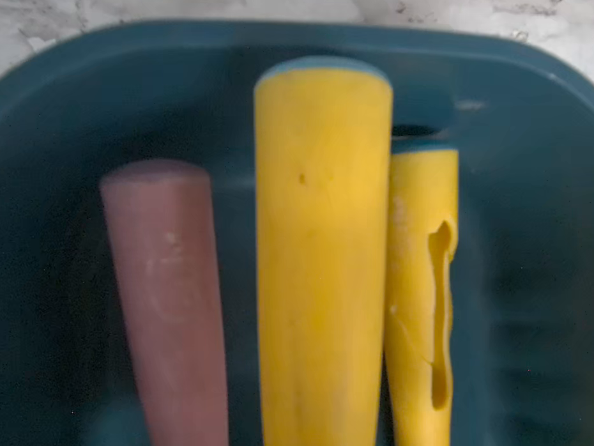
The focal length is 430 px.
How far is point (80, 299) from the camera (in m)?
0.130
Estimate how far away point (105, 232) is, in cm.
13.3
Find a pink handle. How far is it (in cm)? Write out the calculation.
Position in the image: (159, 193)
Endpoints: (134, 370), (224, 355)
Size in pixels = sqrt((224 - 134)^2 + (370 - 355)^2) = 91 px
Physical size ≈ 2.4 cm
Distance from the camera = focal length * physical size / size in pixels = 430 * 2.4 / 91 = 11.3 cm
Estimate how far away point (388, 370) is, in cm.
14.1
